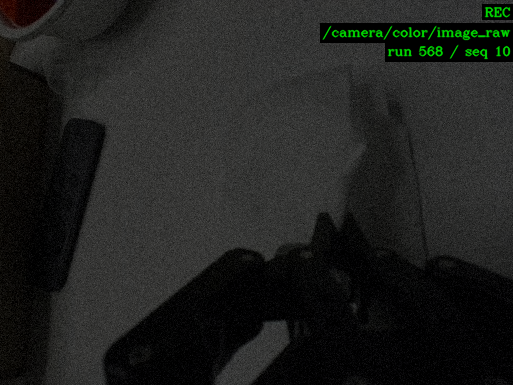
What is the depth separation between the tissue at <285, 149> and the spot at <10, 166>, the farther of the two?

The spot at <10, 166> is 137 mm farther back.

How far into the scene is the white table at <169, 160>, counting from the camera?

271 mm or so.

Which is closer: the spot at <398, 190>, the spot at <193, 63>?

The spot at <398, 190>, it seems.

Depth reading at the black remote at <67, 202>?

Close to 311 mm.

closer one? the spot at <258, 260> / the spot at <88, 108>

The spot at <258, 260>.

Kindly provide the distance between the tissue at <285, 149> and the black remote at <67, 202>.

Roughly 211 mm.

